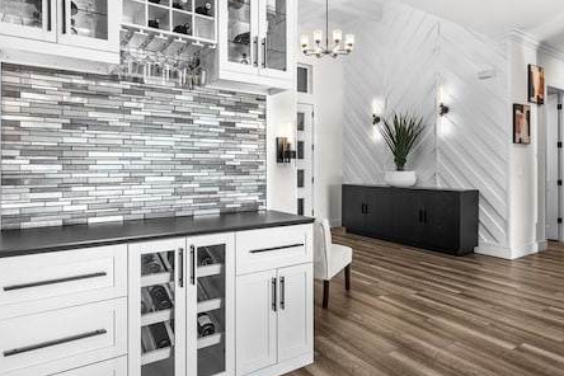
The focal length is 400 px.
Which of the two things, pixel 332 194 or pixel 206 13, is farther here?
pixel 332 194

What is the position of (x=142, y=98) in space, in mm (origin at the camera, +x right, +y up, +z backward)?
(-834, 542, -2422)

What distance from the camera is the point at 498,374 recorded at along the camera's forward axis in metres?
2.27

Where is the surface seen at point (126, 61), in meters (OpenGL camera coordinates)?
(-0.87, 0.71, -2.24)

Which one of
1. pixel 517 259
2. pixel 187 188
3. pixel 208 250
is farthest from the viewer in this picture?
pixel 517 259

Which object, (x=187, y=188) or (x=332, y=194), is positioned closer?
(x=187, y=188)

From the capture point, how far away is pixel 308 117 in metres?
7.09

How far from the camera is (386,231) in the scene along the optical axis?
6094 millimetres

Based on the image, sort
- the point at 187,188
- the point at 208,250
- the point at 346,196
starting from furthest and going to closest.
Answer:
the point at 346,196 → the point at 187,188 → the point at 208,250

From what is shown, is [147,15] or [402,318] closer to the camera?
[147,15]

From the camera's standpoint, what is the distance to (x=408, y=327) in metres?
2.96

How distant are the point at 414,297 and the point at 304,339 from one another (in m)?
1.59

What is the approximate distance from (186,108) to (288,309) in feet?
4.59

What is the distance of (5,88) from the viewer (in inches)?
80.6

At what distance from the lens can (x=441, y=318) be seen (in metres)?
3.11

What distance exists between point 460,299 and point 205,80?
2.87 m

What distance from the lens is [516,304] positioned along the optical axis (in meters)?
3.41

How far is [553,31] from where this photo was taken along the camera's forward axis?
16.2 ft

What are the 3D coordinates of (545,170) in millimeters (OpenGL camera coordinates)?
(4081, 267, -5961)

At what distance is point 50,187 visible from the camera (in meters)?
2.16

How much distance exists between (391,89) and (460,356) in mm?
4879

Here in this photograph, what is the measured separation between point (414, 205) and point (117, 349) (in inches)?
182

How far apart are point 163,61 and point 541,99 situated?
17.7 feet
